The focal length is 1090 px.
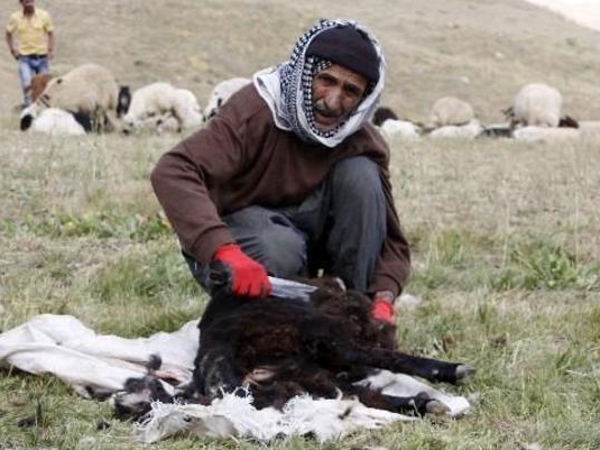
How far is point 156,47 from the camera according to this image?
80.5 ft

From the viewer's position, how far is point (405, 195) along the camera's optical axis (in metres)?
7.18

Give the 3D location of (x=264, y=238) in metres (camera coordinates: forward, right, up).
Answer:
(3.51, -0.11, -0.04)

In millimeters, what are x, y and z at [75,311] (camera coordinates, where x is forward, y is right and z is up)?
(4145, -844, -325)

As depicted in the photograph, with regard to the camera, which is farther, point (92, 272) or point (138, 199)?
point (138, 199)

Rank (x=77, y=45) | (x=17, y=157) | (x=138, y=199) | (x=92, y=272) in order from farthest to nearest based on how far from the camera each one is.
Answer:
(x=77, y=45)
(x=17, y=157)
(x=138, y=199)
(x=92, y=272)

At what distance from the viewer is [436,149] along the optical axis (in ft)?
35.4

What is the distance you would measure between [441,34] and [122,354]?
95.2 feet

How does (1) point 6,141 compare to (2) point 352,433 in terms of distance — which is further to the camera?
(1) point 6,141

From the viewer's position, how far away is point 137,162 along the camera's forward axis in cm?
826

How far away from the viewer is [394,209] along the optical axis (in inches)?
148

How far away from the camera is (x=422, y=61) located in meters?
26.1

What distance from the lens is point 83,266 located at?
197 inches

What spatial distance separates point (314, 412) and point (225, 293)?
59cm

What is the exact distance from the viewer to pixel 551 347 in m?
3.67

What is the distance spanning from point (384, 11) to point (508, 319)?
34.5 m

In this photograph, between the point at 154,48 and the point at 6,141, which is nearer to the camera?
the point at 6,141

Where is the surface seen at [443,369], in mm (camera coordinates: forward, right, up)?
(3190, 420, -423)

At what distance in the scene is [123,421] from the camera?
292cm

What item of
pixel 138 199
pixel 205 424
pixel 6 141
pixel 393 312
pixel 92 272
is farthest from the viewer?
pixel 6 141

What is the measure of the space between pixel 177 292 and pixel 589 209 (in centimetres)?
308

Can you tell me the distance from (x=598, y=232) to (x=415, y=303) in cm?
193

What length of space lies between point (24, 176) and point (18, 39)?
23.3 feet
